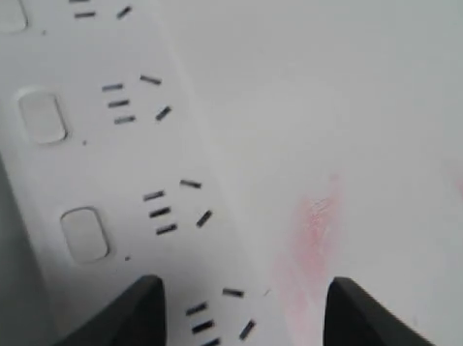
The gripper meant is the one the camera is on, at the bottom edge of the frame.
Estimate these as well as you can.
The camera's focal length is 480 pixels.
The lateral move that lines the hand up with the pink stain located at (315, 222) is 35 mm right.
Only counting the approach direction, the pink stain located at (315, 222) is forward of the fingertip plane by 107 mm.
